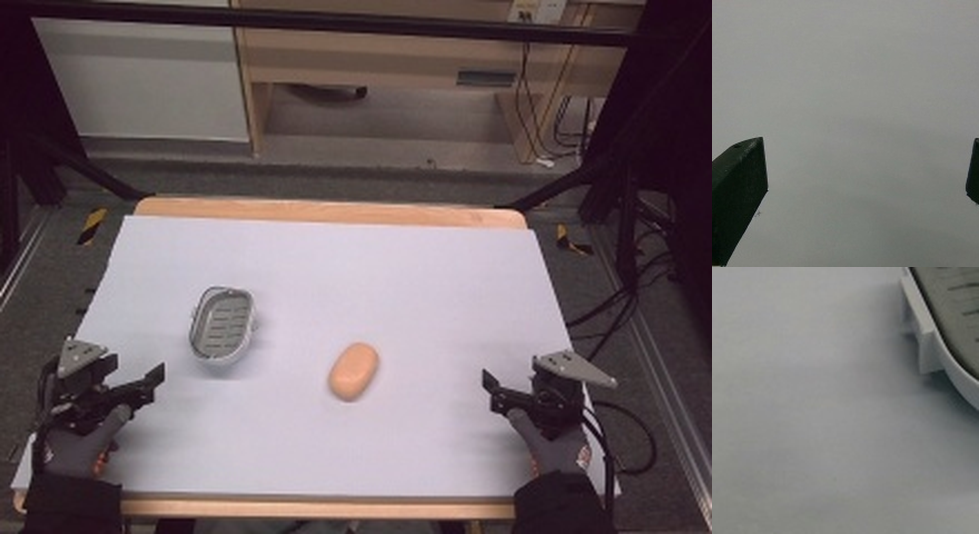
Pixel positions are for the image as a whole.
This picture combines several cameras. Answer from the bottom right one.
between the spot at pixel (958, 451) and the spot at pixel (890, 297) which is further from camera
spot at pixel (890, 297)

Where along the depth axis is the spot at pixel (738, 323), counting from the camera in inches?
8.2

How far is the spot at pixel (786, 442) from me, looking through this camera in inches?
6.7

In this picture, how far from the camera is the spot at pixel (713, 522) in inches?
5.7

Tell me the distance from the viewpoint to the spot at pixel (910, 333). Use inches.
8.8

